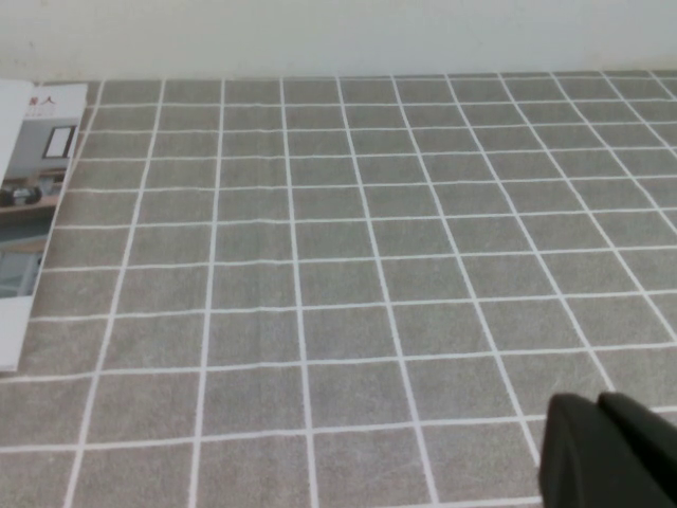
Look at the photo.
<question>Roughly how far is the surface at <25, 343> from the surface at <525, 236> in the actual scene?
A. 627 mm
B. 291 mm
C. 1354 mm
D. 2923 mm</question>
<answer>B.</answer>
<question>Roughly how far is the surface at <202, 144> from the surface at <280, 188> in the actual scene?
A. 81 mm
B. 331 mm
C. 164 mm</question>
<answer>A.</answer>
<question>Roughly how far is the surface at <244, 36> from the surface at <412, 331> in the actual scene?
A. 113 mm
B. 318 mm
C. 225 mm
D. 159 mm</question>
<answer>B.</answer>
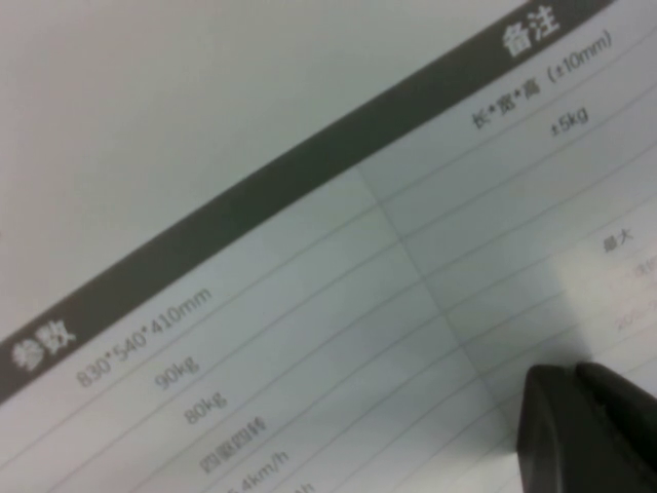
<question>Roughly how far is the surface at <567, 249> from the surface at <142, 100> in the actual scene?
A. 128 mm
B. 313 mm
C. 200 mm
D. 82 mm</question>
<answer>D.</answer>
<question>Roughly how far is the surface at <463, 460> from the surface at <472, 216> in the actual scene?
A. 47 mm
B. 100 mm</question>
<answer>A.</answer>
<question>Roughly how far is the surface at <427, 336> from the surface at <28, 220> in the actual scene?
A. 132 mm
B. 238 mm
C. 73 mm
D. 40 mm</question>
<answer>C.</answer>
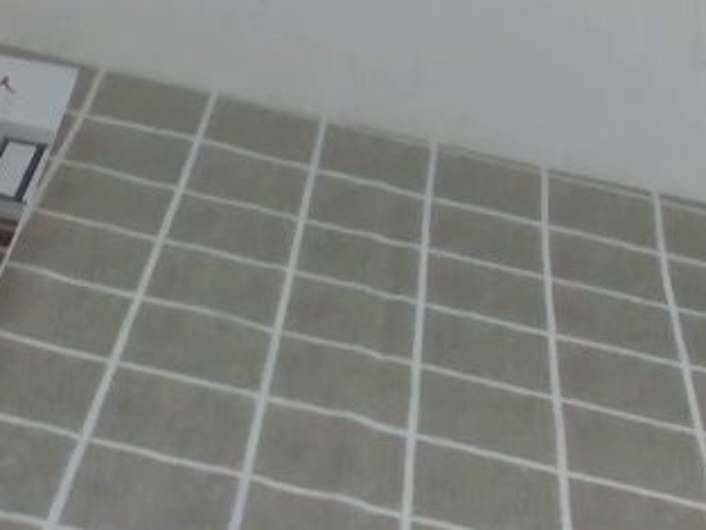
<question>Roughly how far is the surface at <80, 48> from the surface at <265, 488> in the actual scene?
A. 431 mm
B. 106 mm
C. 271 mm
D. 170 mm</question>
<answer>C.</answer>
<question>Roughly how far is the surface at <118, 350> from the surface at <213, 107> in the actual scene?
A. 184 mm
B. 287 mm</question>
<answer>A.</answer>
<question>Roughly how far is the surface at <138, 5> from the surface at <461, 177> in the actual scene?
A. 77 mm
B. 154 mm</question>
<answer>B.</answer>
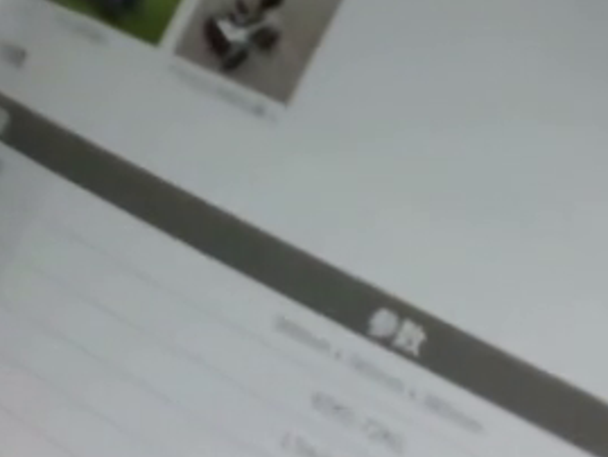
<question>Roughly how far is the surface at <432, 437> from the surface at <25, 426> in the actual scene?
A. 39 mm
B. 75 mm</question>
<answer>B.</answer>
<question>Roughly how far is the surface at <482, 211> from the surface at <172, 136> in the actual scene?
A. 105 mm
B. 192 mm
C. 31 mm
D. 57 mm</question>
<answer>D.</answer>
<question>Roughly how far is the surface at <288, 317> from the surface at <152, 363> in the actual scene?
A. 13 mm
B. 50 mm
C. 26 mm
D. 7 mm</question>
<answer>C.</answer>
